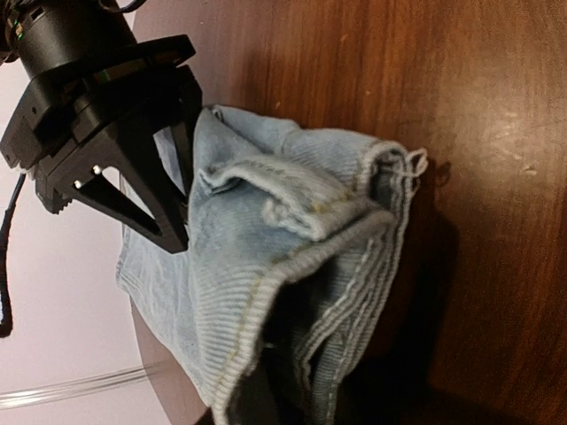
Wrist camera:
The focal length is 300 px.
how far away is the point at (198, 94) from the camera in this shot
0.140m
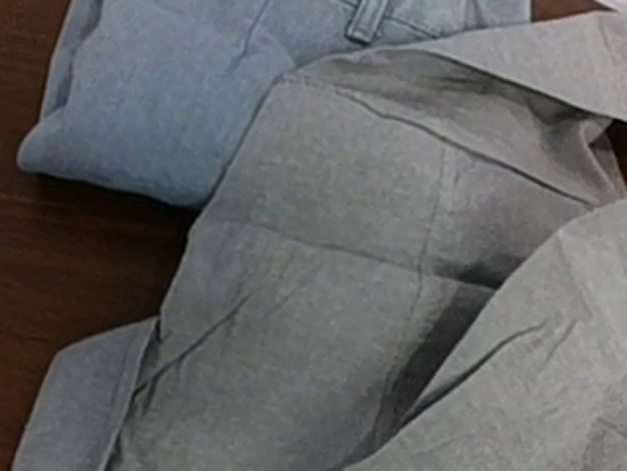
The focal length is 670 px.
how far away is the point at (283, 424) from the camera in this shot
0.239m
